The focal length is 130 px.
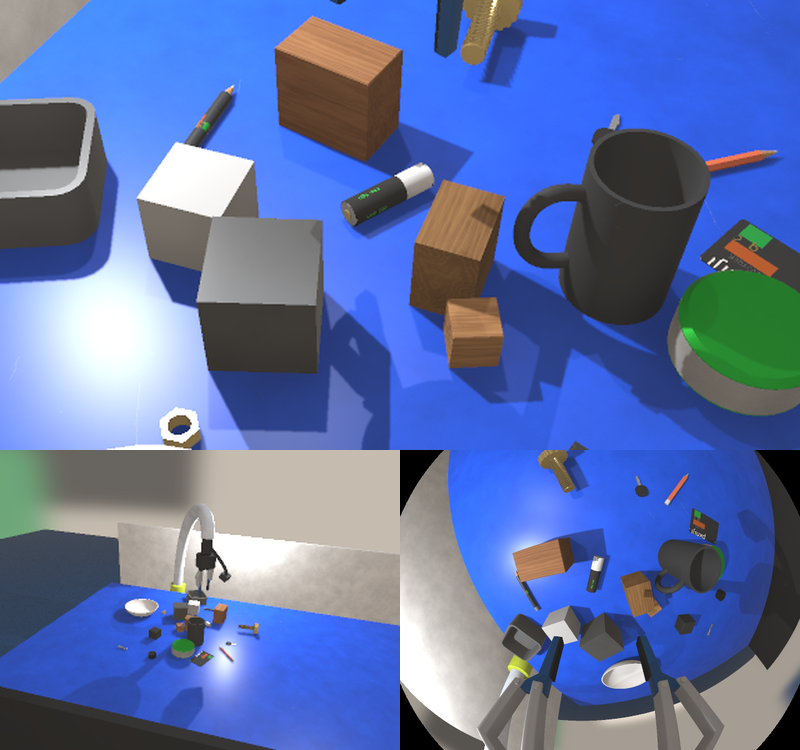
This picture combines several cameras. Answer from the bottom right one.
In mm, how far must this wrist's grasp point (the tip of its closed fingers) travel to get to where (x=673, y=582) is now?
218

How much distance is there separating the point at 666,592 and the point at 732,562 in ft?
0.882

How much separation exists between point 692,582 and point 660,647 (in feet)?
0.744

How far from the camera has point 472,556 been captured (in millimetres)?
211

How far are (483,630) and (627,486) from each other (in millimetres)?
583

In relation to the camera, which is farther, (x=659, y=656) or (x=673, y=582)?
(x=659, y=656)

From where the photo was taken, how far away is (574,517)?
196mm

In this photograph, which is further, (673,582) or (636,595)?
(673,582)

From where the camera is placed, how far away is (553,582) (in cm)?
25.0

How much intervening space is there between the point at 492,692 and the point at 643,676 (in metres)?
0.522

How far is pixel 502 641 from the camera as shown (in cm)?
27.7

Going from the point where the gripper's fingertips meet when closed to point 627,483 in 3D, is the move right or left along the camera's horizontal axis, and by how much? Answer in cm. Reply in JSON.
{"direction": "right", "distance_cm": 4.8}

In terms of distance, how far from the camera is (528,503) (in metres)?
0.177

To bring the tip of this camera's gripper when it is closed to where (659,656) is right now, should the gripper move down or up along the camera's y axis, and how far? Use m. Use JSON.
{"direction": "down", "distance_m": 0.135}

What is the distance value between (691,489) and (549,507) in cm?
27.8

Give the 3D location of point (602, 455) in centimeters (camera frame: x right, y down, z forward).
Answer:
(0.4, -25.4, 13.8)

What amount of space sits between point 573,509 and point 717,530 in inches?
12.15

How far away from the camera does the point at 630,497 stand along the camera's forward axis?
179 mm

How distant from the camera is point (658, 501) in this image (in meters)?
0.179

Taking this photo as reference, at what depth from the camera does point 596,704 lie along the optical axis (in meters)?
0.542

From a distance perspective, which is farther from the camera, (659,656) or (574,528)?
(659,656)

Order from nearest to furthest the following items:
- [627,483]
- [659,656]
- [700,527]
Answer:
[627,483]
[700,527]
[659,656]

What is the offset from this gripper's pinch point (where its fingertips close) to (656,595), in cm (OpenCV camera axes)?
(11.8, -4.6, 15.2)

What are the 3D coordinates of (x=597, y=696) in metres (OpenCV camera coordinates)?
(-0.012, 0.426, 0.489)

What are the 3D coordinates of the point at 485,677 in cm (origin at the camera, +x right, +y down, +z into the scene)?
(-38.3, 26.0, 28.0)

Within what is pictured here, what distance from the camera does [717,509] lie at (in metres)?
0.167

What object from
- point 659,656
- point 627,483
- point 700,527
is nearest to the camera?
point 627,483
